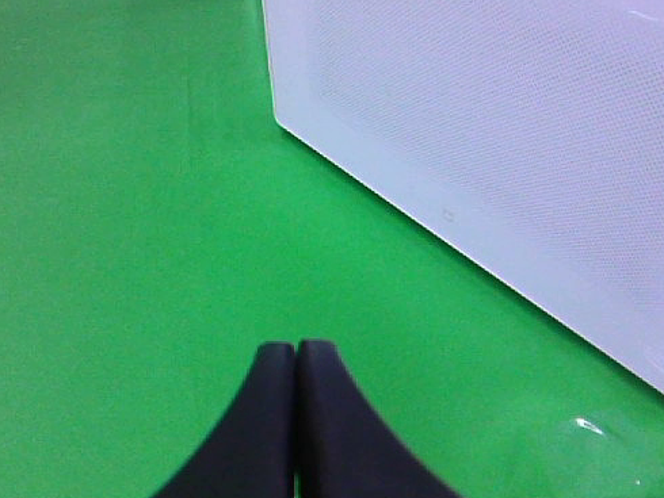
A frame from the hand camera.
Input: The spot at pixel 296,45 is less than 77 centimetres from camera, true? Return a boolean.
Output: true
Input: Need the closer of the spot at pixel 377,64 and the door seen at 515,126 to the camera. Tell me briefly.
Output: The door seen at 515,126 is the nearer one.
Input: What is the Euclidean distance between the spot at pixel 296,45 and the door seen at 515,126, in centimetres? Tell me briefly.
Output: About 19 centimetres, straight-line.
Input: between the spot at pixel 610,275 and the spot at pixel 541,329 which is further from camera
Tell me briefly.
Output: The spot at pixel 541,329 is the more distant one.
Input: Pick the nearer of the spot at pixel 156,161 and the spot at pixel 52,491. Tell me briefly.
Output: Looks like the spot at pixel 52,491.
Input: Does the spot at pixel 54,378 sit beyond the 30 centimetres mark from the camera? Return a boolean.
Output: true
